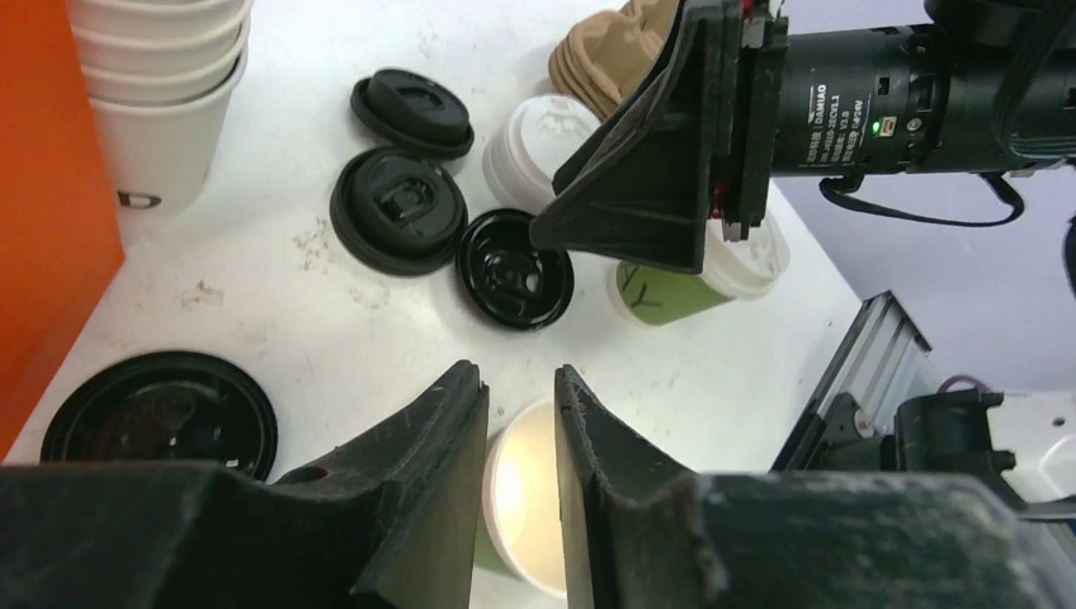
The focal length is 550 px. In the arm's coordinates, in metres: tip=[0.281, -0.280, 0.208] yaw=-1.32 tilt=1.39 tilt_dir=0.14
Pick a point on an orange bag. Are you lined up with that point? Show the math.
Orange bag: pixel (61, 250)
Where the gripper would land, going straight down: (346, 480)
Offset right in the image ≈ -0.136 m
Offset up in the image ≈ 0.060 m
Image right, in the arm's axes = (cos(yaw), sin(yaw)) = (cos(-1.32), sin(-1.32)) = (0.248, -0.969)
Image up, in the arm's axes = (-sin(yaw), cos(yaw)) = (0.969, 0.248)
Move = offset right × image right + offset up × image up = -0.136 × (0.248, -0.969) + 0.060 × (0.969, 0.248) = (0.024, 0.147) m
Target = tip + move = (0.281, -0.280) + (0.024, 0.147) = (0.305, -0.133) m
Distance to move = √(0.024² + 0.147²) = 0.149 m
Lined up (within 0.02 m)? 0.149 ≥ 0.02, so no
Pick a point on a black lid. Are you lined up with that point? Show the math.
Black lid: pixel (173, 406)
Where the gripper would land, going straight down: (346, 480)
Offset right in the image ≈ -0.090 m
Offset up in the image ≈ 0.023 m
Image right, in the arm's axes = (cos(yaw), sin(yaw)) = (cos(-1.32), sin(-1.32)) = (0.248, -0.969)
Image up, in the arm's axes = (-sin(yaw), cos(yaw)) = (0.969, 0.248)
Move = offset right × image right + offset up × image up = -0.090 × (0.248, -0.969) + 0.023 × (0.969, 0.248) = (0.000, 0.093) m
Target = tip + move = (0.281, -0.280) + (0.000, 0.093) = (0.281, -0.187) m
Distance to move = √(0.000² + 0.093²) = 0.093 m
Lined up (within 0.02 m)? 0.093 ≥ 0.02, so no
